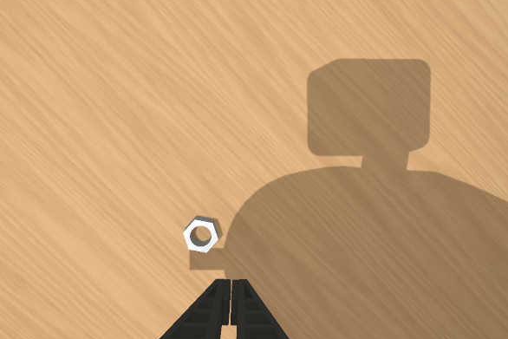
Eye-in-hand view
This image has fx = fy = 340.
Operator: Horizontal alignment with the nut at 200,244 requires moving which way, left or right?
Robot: Left, no doubt.
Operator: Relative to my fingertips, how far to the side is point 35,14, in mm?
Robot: Probably 79 mm left.
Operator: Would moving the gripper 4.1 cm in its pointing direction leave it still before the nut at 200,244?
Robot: no
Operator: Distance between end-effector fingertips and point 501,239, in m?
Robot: About 0.12 m.
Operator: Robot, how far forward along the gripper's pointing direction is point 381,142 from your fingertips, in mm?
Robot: About 33 mm.
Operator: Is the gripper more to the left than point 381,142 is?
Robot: yes
